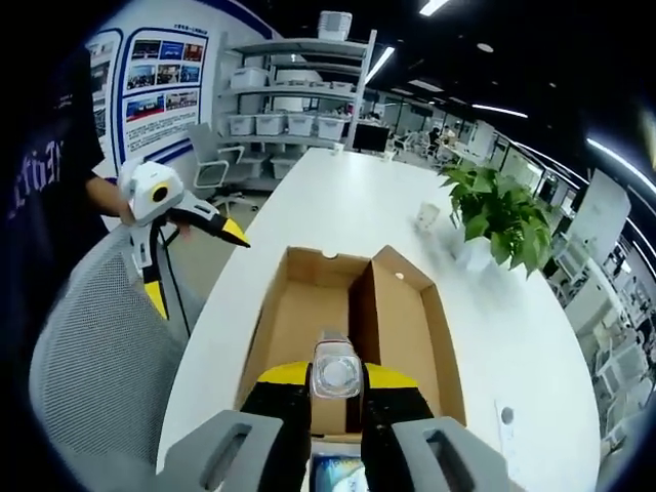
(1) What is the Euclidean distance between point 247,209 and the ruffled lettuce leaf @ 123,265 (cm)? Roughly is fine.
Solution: no ruffled lettuce leaf in this image
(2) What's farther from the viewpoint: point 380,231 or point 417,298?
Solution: point 380,231
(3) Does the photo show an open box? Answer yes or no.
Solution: yes
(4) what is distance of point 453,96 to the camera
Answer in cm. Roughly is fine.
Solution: approx. 395 cm
